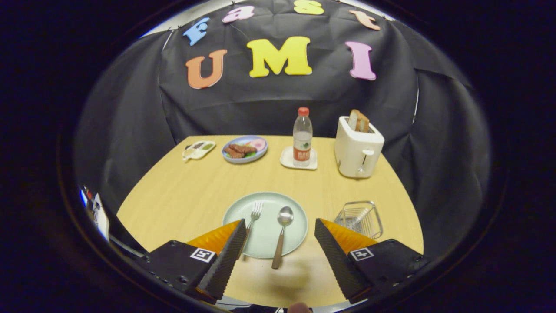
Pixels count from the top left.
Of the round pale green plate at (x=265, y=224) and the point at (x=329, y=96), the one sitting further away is the point at (x=329, y=96).
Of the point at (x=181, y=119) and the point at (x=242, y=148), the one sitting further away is the point at (x=181, y=119).
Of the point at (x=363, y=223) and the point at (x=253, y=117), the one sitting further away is the point at (x=253, y=117).
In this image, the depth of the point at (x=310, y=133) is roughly 41.3 cm.
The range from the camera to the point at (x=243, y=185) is 42.2 cm.
